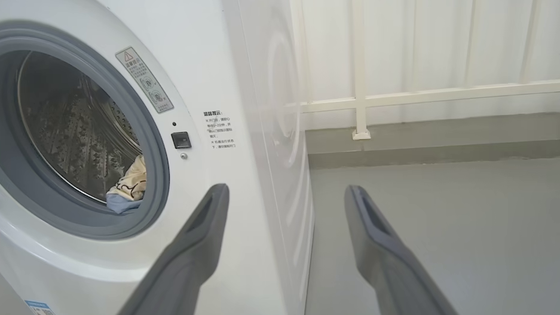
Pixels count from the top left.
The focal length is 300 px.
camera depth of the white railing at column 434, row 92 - 1.165 metres
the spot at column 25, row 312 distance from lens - 0.742 metres
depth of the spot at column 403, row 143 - 1.170 metres
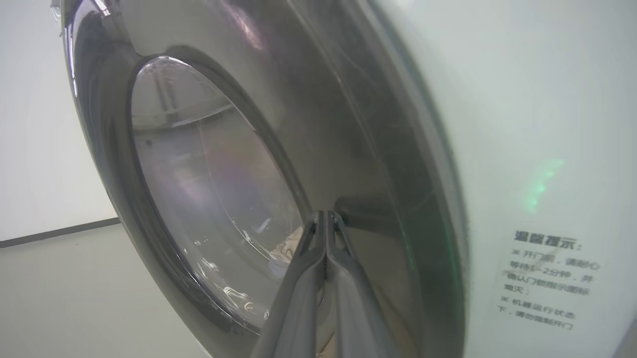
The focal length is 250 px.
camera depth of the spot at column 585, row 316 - 0.095 metres
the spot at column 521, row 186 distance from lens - 0.092 metres
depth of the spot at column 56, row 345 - 0.776 metres
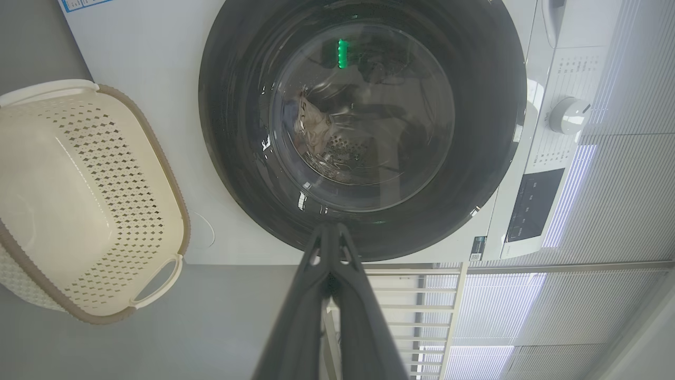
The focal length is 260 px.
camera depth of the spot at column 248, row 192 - 0.451 metres
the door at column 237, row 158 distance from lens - 0.423 metres
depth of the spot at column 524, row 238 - 0.511 metres
